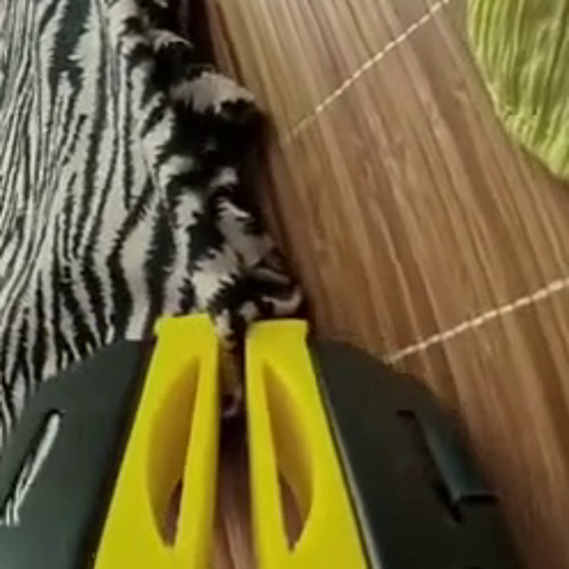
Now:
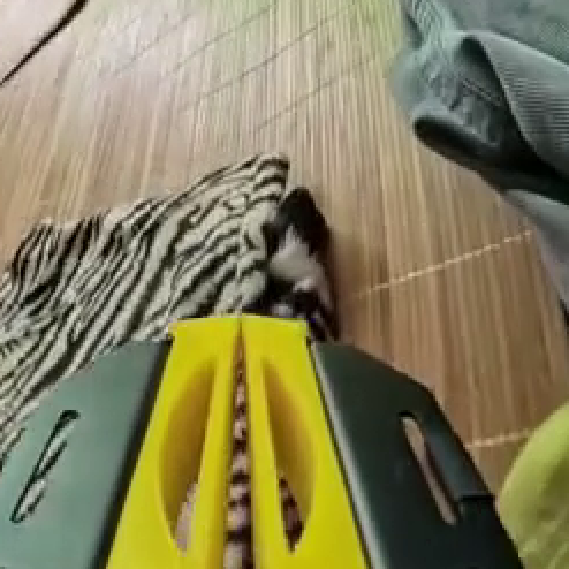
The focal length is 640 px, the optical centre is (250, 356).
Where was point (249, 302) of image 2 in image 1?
out of view
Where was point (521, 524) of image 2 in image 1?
[508, 39]
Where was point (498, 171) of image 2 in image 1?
out of view
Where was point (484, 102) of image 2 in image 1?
out of view
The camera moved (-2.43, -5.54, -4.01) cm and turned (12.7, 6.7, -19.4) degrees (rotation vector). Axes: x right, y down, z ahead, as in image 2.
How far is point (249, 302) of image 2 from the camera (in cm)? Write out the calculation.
Same point in image 1: out of view, so can't triangulate
Estimated depth: about 22.7 cm
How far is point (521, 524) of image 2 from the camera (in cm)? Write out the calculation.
Same point in image 1: (508, 39)
Lens distortion: too large to triangulate
Estimated depth: about 14.4 cm
